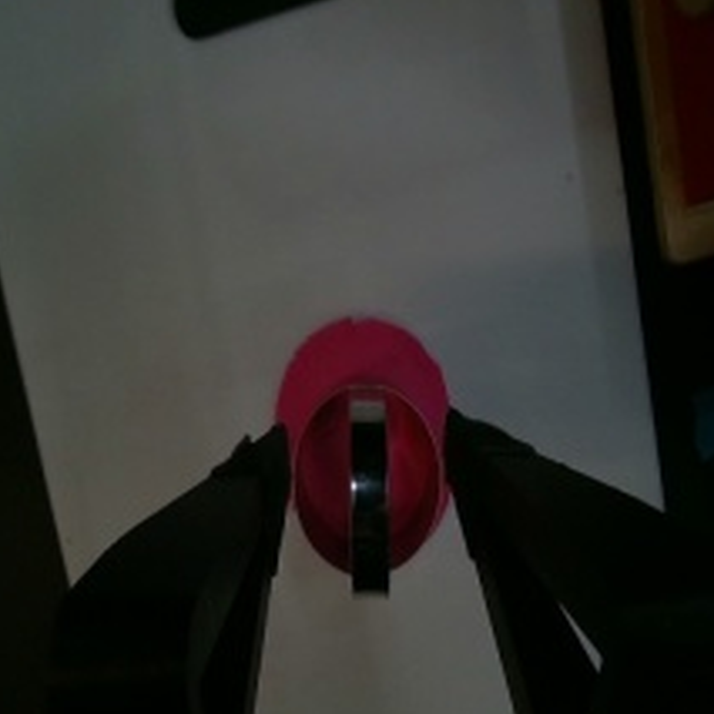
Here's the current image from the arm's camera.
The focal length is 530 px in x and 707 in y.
Tell me how far into the scene the white cutting board at [112, 293] sits, measured from the camera.
Depth: 230 mm.
Distance between the white cutting board at [112, 293] and the spot at pixel [487, 665] please
Roughly 218 mm in a straight line.
Determine whether the spot at pixel [417, 85] is located at a distance greater than 150 mm from the camera.
yes
Find the distance between the spot at pixel [534, 403] and the camera.
Roughly 243 mm from the viewpoint.
Estimate depth: the spot at pixel [487, 665].
249 mm.
